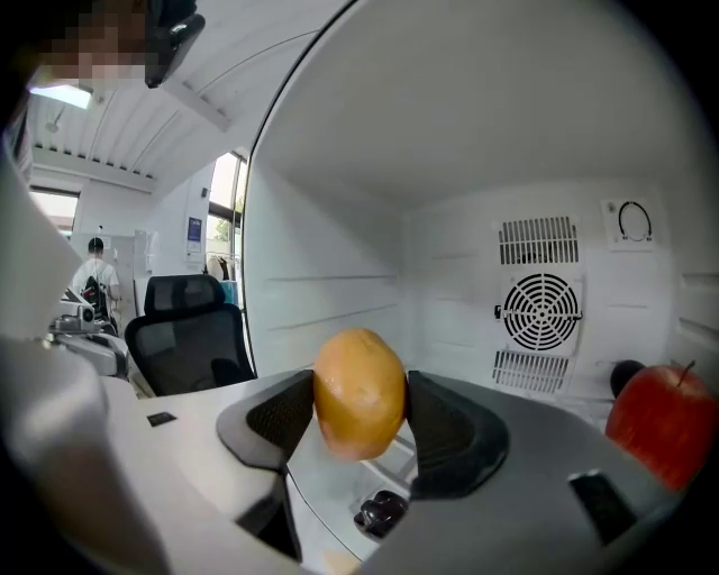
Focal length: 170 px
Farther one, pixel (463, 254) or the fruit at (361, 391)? The more distant is pixel (463, 254).
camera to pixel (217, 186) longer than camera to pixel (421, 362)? Yep.
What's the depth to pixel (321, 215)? Pixel (321, 215) sits about 15.2 centimeters away.
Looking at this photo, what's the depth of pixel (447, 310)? Pixel (447, 310) sits about 19.9 centimeters away.
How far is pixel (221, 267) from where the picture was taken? Depth: 269.9 centimeters.
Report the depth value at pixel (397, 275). Pixel (397, 275) sits about 23.7 centimeters away.
